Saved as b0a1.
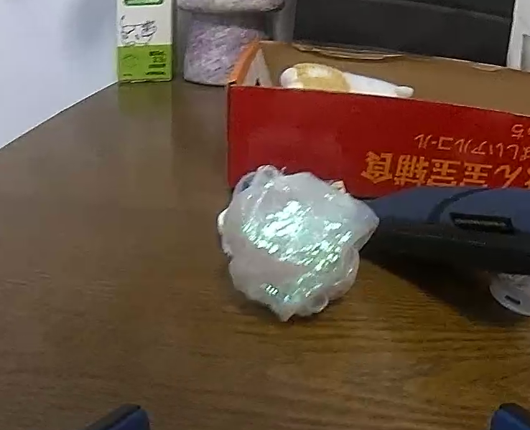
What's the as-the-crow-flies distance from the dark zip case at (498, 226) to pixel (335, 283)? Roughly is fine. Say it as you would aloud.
seven centimetres
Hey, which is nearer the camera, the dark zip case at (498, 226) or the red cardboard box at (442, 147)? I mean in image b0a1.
the dark zip case
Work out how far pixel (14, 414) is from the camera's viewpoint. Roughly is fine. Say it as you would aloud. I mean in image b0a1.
seventeen centimetres
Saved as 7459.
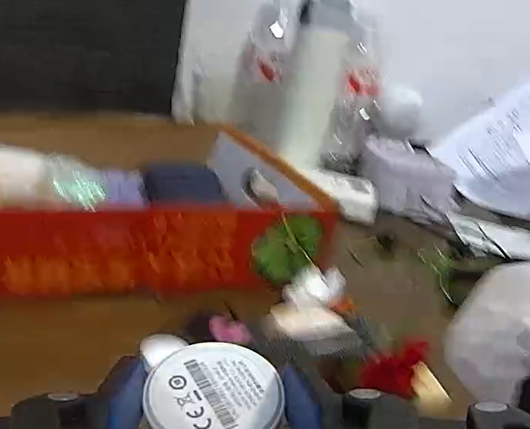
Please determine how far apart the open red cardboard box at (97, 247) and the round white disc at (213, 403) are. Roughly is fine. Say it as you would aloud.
twenty-three centimetres
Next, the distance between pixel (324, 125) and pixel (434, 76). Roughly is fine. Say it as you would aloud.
twenty-eight centimetres
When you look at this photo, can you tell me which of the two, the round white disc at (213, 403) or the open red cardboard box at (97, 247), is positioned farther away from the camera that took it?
the open red cardboard box
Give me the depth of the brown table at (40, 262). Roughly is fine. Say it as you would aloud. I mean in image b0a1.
twenty-seven centimetres
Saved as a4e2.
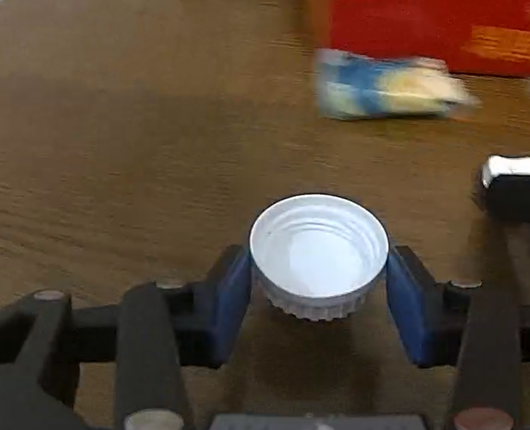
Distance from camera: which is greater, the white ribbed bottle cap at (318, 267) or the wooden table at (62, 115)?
the wooden table
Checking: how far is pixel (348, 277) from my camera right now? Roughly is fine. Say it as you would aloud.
fifteen centimetres
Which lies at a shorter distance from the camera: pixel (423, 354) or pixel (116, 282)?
pixel (423, 354)
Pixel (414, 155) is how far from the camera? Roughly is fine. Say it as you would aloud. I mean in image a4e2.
twenty-five centimetres
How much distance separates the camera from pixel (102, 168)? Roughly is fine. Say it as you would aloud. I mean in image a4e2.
twenty-four centimetres
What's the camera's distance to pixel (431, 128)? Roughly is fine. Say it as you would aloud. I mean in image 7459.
eighty-seven centimetres
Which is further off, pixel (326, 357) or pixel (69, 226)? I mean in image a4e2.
pixel (69, 226)
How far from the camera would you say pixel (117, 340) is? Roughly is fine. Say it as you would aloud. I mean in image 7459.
thirty-three centimetres
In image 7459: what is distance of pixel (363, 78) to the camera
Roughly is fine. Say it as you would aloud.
seventy-six centimetres
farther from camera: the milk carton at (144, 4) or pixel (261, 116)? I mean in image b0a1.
the milk carton at (144, 4)
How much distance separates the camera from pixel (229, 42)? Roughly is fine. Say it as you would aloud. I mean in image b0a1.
sixty-two centimetres
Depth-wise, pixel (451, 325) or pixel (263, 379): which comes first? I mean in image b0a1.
pixel (263, 379)
